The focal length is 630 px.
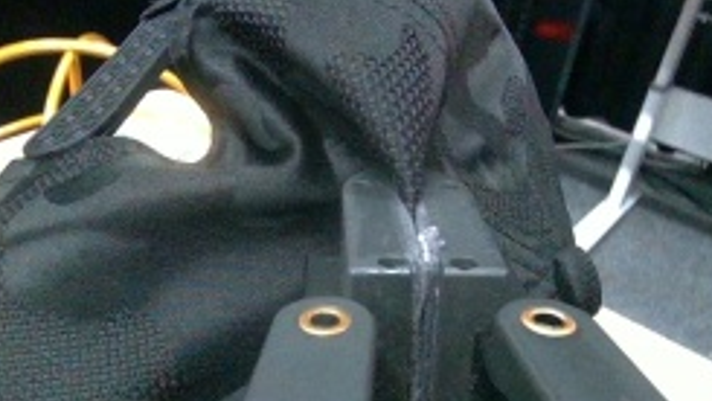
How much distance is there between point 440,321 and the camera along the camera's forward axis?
0.267 ft

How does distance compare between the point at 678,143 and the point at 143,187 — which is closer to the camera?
the point at 143,187

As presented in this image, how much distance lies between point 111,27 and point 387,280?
1.580m

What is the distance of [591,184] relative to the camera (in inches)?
77.10

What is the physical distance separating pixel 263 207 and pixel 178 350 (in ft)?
0.100

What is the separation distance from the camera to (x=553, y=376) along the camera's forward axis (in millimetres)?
64

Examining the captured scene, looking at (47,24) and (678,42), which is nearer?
(47,24)

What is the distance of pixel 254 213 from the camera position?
121 mm

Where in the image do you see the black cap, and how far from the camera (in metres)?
[158, 268], 0.115 metres

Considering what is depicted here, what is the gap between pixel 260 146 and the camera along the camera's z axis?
0.414ft

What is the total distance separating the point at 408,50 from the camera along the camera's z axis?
115mm

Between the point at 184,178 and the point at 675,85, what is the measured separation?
1.743 m

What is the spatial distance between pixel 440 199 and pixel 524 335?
0.035 meters

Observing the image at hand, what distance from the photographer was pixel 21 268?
10.6 cm

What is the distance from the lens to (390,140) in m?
0.104

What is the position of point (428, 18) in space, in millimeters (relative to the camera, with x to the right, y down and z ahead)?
(14, -36, 126)

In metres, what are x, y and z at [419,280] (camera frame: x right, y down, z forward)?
(0.008, 0.010, 0.080)

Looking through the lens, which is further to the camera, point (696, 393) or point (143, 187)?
point (696, 393)
